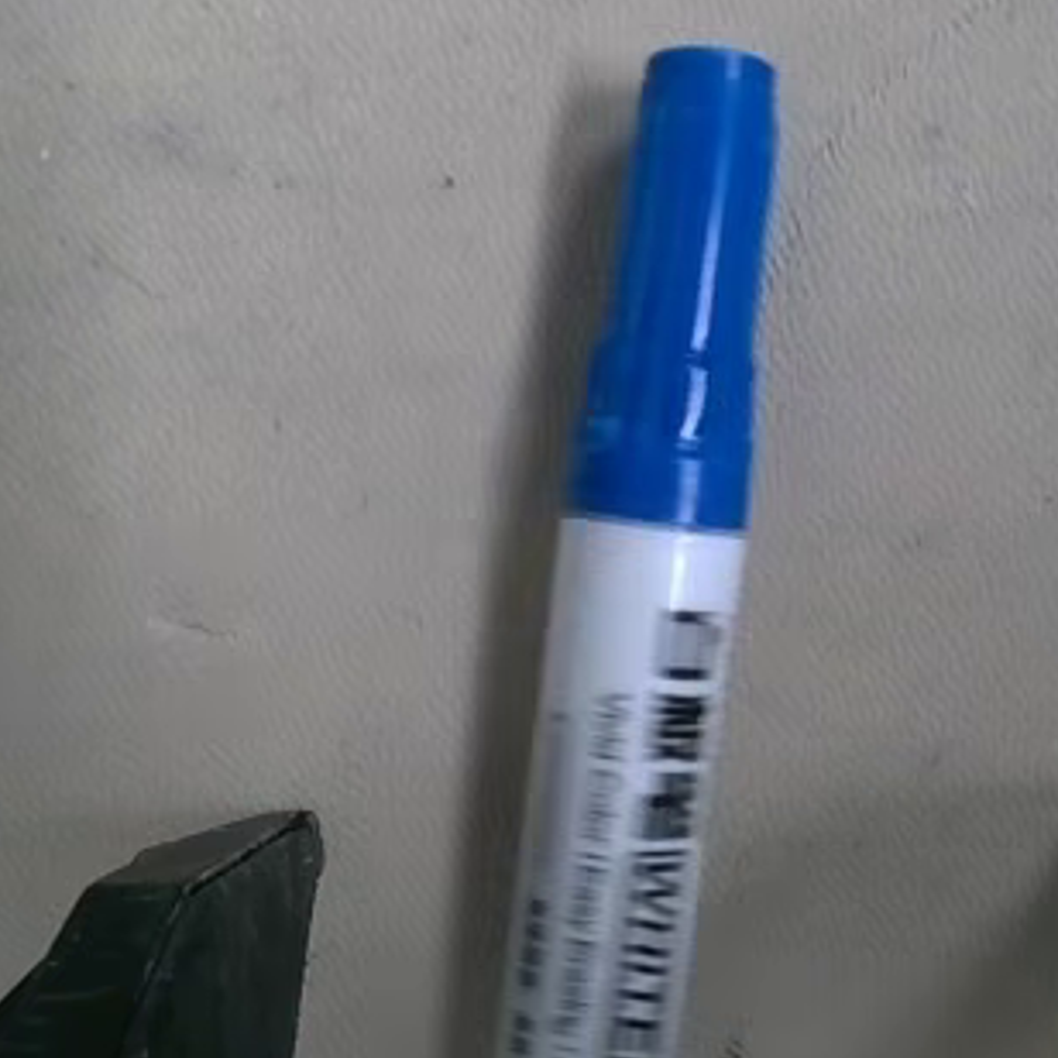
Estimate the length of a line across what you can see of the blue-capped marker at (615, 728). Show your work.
Actual span ≈ 1.4 cm
Opposite edges: (538, 719), (715, 741)
Span in the image = √((715 − 538)² + (741 − 719)²) = 178 px
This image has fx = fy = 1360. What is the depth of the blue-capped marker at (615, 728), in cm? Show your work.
Depth = focal length × actual span / span in the image = 1360 × 1.4 / 178 = 10.7 cm
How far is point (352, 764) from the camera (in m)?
0.107
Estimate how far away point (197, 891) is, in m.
0.081
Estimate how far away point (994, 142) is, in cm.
10.1
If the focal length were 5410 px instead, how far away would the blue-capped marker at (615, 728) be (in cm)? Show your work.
Depth = focal length × actual span / span in the image = 5410 × 1.4 / 178 = 42.6 cm
